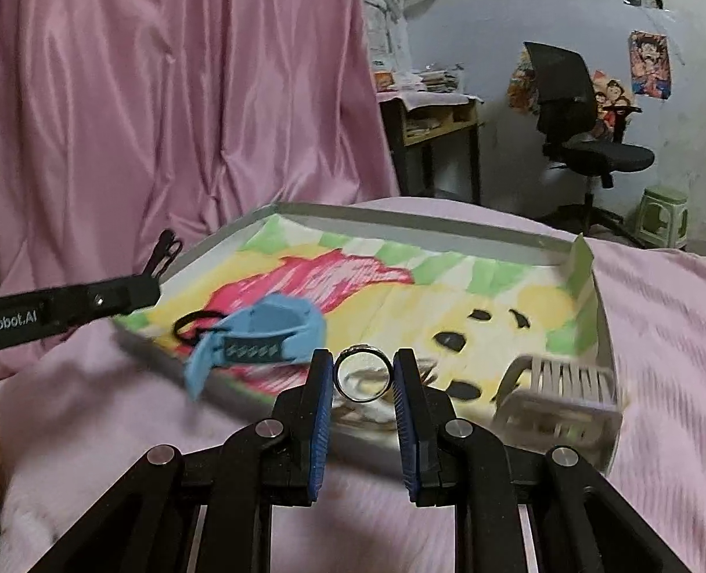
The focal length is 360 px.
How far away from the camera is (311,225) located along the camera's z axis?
0.411m

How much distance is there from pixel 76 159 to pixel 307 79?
0.735 metres

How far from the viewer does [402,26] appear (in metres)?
1.655

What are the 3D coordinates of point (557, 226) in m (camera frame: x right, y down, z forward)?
(1.104, -0.314, 1.681)

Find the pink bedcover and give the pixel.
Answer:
(704, 343)

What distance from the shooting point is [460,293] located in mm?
288

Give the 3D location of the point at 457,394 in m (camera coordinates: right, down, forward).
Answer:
(0.062, 0.065, 0.201)

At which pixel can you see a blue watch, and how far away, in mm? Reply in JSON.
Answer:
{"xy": [263, 337], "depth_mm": 192}

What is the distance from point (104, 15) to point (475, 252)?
0.720 meters

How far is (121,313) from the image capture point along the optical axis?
6.05 inches

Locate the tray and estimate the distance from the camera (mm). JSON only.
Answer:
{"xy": [414, 221], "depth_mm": 365}

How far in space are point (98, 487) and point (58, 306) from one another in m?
0.106

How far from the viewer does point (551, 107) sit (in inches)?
47.37

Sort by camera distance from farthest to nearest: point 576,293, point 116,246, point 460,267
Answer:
point 116,246 > point 460,267 > point 576,293

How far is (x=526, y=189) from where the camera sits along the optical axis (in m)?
1.821

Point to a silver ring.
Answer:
[363,380]

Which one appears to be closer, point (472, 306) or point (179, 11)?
point (472, 306)

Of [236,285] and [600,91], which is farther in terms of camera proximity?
[600,91]

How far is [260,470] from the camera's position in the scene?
0.221ft

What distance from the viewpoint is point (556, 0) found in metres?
1.188

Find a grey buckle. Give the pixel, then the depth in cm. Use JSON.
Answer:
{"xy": [559, 395], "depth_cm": 12.7}

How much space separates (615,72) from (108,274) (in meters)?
2.188
